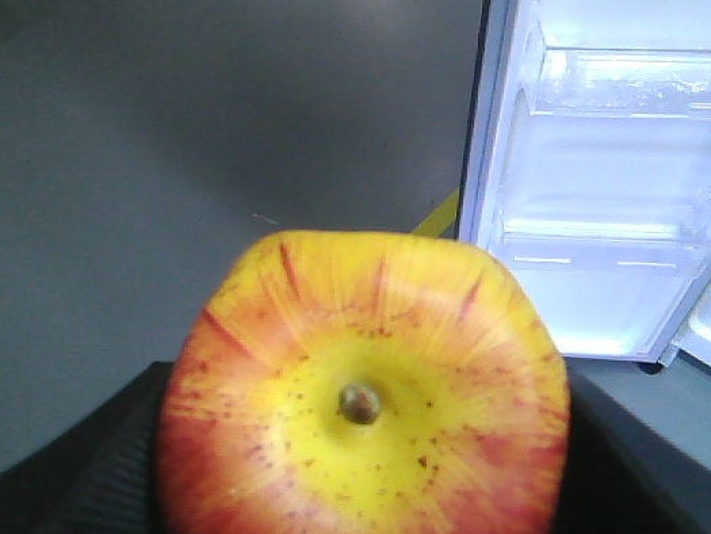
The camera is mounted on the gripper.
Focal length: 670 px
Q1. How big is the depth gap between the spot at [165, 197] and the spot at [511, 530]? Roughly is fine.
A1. 5 ft.

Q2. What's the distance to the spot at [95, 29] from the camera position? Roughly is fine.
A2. 7 ft.

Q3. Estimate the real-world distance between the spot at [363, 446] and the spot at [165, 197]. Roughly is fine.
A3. 5 ft.

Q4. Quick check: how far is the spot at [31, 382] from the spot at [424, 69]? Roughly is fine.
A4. 4 ft.

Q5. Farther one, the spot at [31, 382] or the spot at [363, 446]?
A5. The spot at [31, 382].

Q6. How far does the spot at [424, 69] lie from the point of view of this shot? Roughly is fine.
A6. 6 ft.

